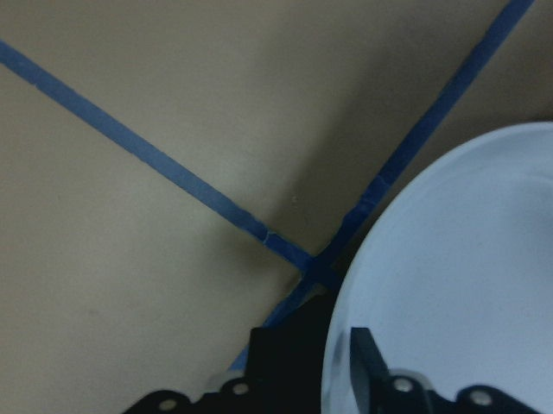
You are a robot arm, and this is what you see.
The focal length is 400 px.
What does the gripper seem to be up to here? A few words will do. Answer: Gripping a plate by its rim
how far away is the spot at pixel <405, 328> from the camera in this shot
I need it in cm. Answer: 19.8
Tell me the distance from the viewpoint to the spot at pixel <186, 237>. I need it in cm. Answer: 21.5
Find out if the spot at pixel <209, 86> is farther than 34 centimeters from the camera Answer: no
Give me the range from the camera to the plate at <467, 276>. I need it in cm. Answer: 19.9
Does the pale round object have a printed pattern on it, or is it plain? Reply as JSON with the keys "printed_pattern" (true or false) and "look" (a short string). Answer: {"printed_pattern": false, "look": "plain and smooth"}
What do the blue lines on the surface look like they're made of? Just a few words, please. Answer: Blue adhesive tape
